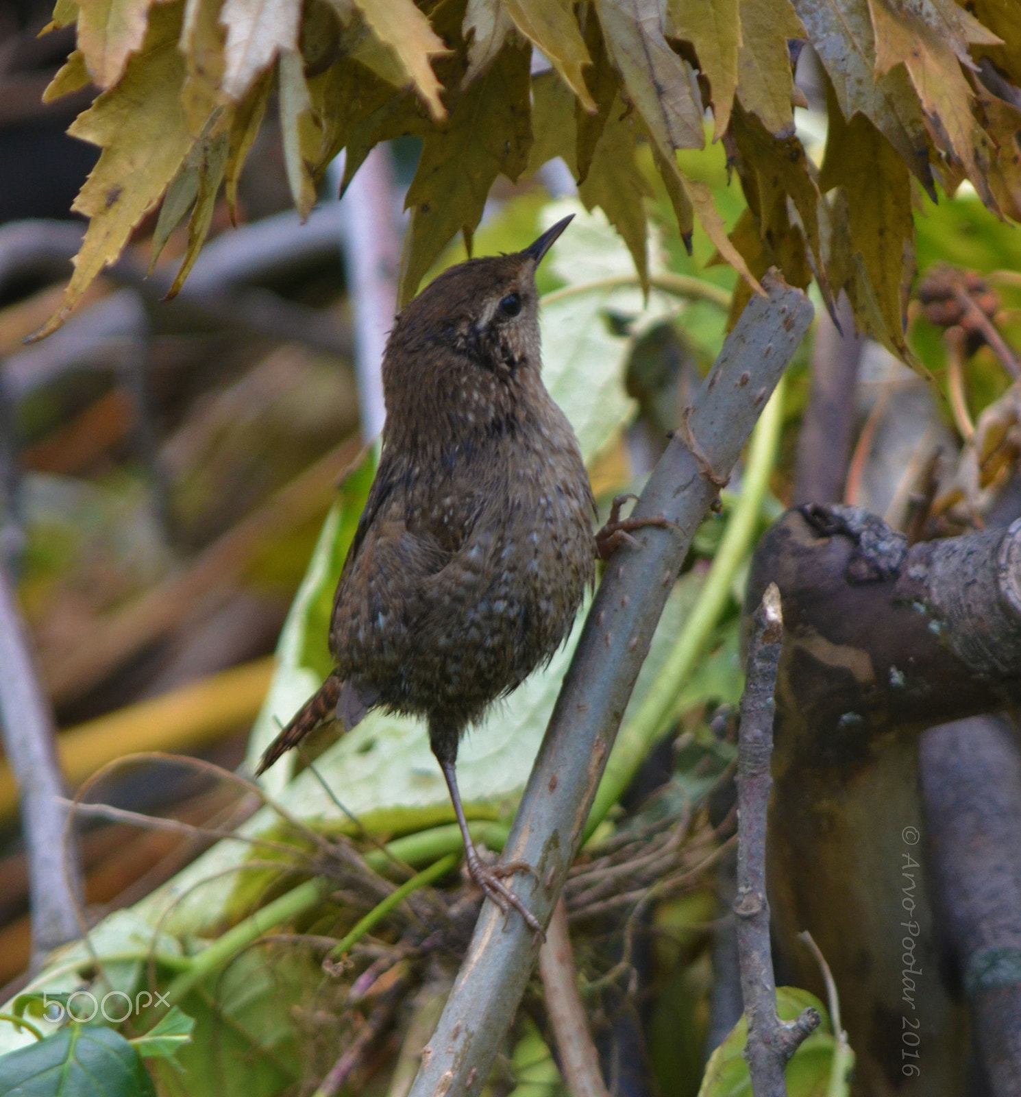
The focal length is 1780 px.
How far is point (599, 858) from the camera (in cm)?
33.2
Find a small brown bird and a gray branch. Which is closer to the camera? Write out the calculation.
Small brown bird: pixel (462, 524), depth ≈ 29.5 cm
Gray branch: pixel (752, 864), depth ≈ 23.5 cm
Compare the depths: 23.5 < 29.5
Closer to the camera: gray branch
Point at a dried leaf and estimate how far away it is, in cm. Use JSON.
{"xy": [467, 162], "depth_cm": 26.3}
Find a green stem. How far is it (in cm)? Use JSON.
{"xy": [697, 622], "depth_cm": 32.6}
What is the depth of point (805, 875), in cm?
27.6
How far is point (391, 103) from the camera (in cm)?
25.3
